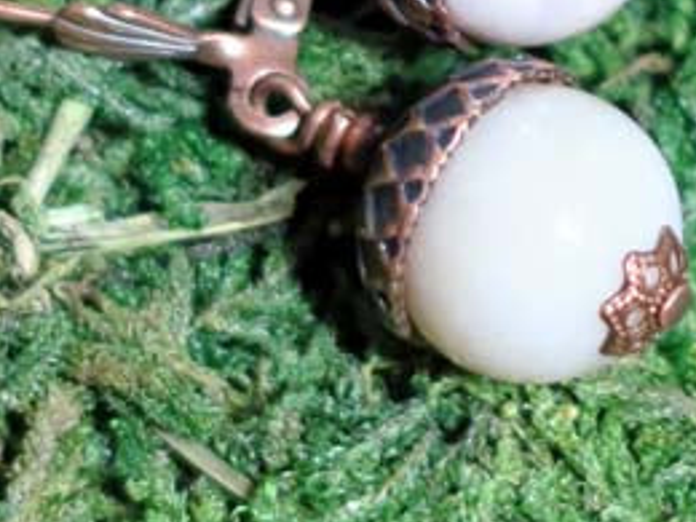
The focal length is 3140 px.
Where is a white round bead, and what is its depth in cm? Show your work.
Position in the image: (536, 234)
Edges: (461, 365), (609, 105)
Size in the image = √((609 − 461)² + (365 − 105)²) = 299 px
True size ≈ 1.2 cm
Distance = focal length × true size / size in the image = 3140 × 1.2 / 299 = 12.6 cm
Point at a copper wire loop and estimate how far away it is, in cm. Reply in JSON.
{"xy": [319, 124], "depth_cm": 12.8}
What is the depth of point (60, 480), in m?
0.124
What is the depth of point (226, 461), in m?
0.124
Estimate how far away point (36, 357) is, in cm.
12.5
